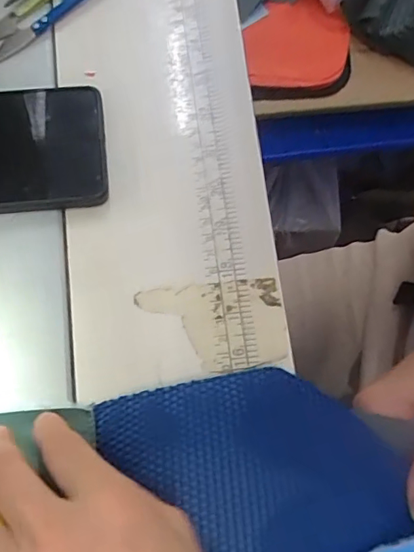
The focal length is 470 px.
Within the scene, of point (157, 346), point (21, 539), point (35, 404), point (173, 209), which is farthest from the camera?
point (173, 209)

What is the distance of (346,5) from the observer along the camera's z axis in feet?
2.094

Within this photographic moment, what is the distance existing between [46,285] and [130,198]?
0.240 ft

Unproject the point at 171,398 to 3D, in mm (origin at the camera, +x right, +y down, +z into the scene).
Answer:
(-19, 66, 242)

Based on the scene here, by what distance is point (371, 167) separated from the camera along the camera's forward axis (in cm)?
95.9

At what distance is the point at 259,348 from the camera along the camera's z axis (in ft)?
0.873

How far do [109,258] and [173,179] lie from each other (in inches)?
2.49

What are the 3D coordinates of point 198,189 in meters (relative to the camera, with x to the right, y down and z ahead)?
(-0.006, -0.050, 0.297)

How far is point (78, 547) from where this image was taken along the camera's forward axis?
14.1cm

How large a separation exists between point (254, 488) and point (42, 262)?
0.568 feet

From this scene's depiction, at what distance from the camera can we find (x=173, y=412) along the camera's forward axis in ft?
0.781

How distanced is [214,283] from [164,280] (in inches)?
1.16

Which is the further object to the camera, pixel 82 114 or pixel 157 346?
pixel 82 114

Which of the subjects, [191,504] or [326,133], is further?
[326,133]

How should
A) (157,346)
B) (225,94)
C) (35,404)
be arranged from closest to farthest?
(35,404) < (157,346) < (225,94)

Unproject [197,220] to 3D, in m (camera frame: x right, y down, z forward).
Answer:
(-0.007, -0.031, 0.291)

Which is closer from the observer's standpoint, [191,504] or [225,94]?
[191,504]

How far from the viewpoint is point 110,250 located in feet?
0.920

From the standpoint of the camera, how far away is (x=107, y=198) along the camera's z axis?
0.287 m

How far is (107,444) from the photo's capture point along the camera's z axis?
229 millimetres

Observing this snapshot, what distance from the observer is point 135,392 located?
0.820 ft

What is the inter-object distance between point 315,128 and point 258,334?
420 mm

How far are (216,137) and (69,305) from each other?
140 mm
